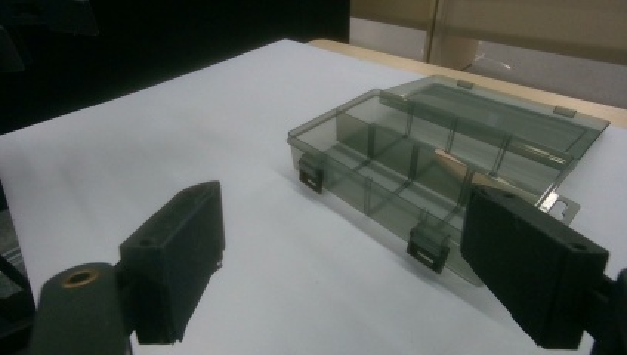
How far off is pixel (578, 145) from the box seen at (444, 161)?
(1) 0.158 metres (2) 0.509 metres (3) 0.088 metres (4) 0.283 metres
1
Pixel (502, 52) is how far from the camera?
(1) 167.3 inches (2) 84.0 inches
2
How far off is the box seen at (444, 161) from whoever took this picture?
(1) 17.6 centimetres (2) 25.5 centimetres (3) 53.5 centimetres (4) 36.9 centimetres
2
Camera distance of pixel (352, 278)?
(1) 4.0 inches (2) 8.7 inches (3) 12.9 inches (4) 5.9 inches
2
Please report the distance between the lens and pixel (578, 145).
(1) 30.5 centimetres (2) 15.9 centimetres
1
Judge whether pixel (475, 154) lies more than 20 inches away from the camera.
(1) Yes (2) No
2
